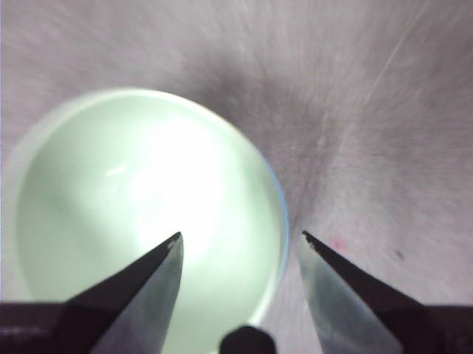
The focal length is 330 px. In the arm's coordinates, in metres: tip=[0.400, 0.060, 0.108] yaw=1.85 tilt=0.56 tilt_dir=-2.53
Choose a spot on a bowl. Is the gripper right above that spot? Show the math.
Bowl: pixel (127, 167)
Where the gripper would land: (259, 237)
Error right in the picture ≈ -0.087 m
Error up in the picture ≈ 0.043 m
Picture right, in the arm's axes = (cos(yaw), sin(yaw)) = (cos(1.85), sin(1.85)) = (-0.276, 0.961)
Picture up, in the arm's axes = (-sin(yaw), cos(yaw)) = (-0.961, -0.276)
Move = error right × picture right + error up × picture up = -0.087 × (-0.276, 0.961) + 0.043 × (-0.961, -0.276) = (-0.017, -0.095) m
Target = tip + move = (0.400, 0.060) + (-0.017, -0.095) = (0.383, -0.035) m
Distance to move = √((-0.017)² + (-0.095)²) = 0.097 m
Lined up (within 0.02 m)? 0.097 ≥ 0.02, so no
